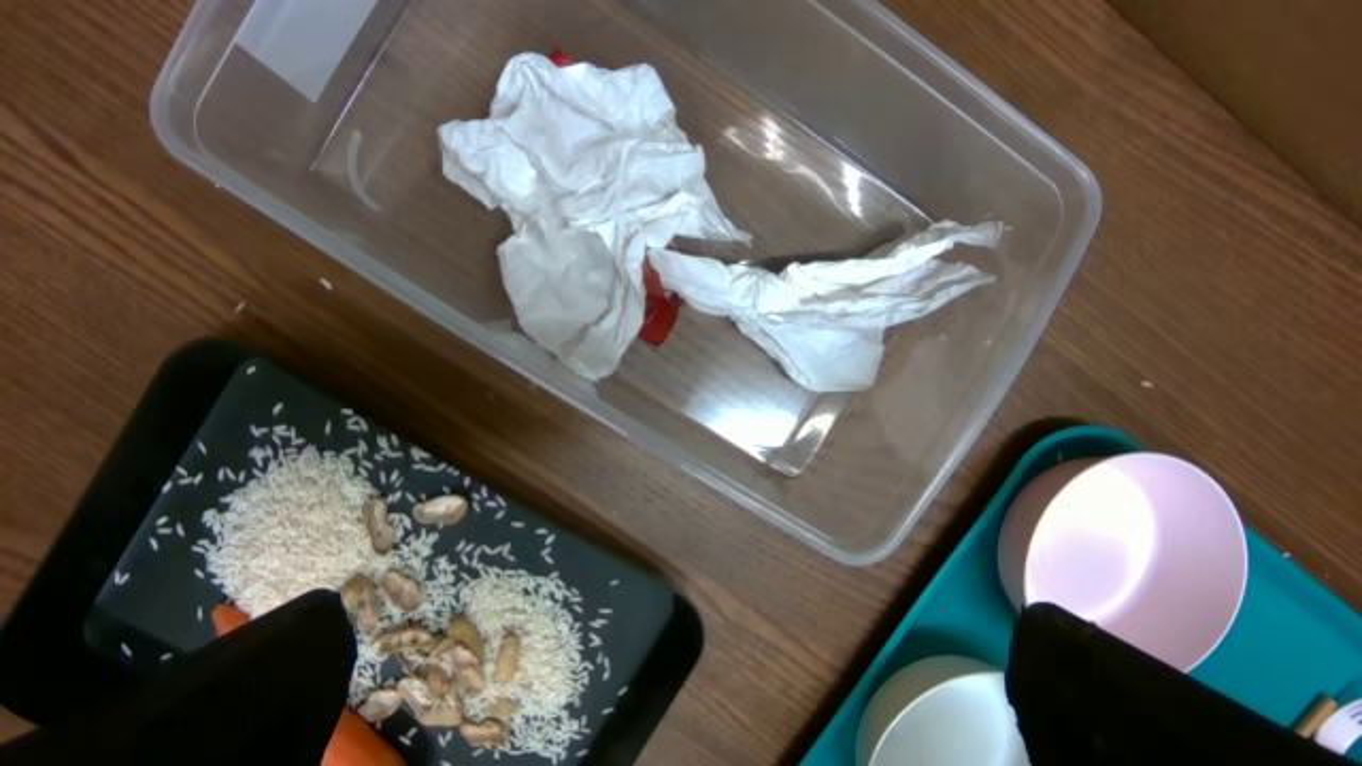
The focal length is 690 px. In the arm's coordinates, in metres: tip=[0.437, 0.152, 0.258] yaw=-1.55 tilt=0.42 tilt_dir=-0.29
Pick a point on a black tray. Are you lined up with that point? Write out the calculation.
Black tray: at (111, 613)
Going straight down, the gripper lands at: (615, 430)
Error right in the picture ≈ -0.240 m
Error up in the picture ≈ -0.090 m
Picture right, in the arm's axes = (cos(yaw), sin(yaw)) = (cos(-1.55), sin(-1.55)) = (0.021, -1.000)
Picture up, in the arm's axes = (-sin(yaw), cos(yaw)) = (1.000, 0.021)
Move = error right × picture right + error up × picture up = -0.240 × (0.021, -1.000) + (-0.090) × (1.000, 0.021) = (-0.095, 0.238) m
New position = tip + move = (0.437, 0.152) + (-0.095, 0.238) = (0.342, 0.390) m
Length of the move = √((-0.095)² + 0.238²) = 0.256 m
Lined up (within 0.02 m)? 0.256 ≥ 0.02, so no
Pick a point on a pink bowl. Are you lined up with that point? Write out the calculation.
Pink bowl: at (1122, 545)
Going straight down, the gripper lands at: (615, 430)
Error right in the picture ≈ 0.282 m
Error up in the picture ≈ -0.068 m
Picture right, in the arm's axes = (cos(yaw), sin(yaw)) = (cos(-1.55), sin(-1.55)) = (0.021, -1.000)
Picture up, in the arm's axes = (-sin(yaw), cos(yaw)) = (1.000, 0.021)
Move = error right × picture right + error up × picture up = 0.282 × (0.021, -1.000) + (-0.068) × (1.000, 0.021) = (-0.062, -0.283) m
New position = tip + move = (0.437, 0.152) + (-0.062, -0.283) = (0.375, -0.131) m
Length of the move = √((-0.062)² + (-0.283)²) = 0.290 m
Lined up (within 0.02 m)? 0.290 ≥ 0.02, so no
